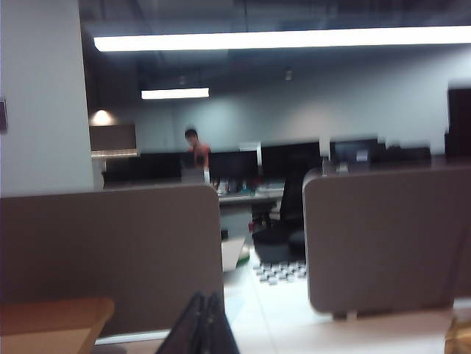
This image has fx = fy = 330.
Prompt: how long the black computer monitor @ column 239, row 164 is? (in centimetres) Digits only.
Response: 59.3

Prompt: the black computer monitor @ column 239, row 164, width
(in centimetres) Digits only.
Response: 32.8

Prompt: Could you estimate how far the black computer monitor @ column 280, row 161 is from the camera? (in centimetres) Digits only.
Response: 396.8

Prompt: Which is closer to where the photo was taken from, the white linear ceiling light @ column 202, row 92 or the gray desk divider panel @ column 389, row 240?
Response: gray desk divider panel

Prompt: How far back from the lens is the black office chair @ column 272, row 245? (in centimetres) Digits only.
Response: 155.5

